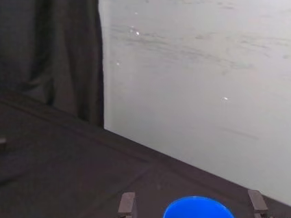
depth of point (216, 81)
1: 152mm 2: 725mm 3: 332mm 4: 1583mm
2
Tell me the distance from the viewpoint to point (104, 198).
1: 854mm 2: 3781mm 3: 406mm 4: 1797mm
3
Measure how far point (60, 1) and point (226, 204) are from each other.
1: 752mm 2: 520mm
1
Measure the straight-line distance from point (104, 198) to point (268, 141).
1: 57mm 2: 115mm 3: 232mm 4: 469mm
4
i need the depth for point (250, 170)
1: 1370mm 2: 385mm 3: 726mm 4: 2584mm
3
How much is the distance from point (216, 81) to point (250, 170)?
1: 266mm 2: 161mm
1
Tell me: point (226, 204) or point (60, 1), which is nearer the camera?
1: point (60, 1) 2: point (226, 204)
2
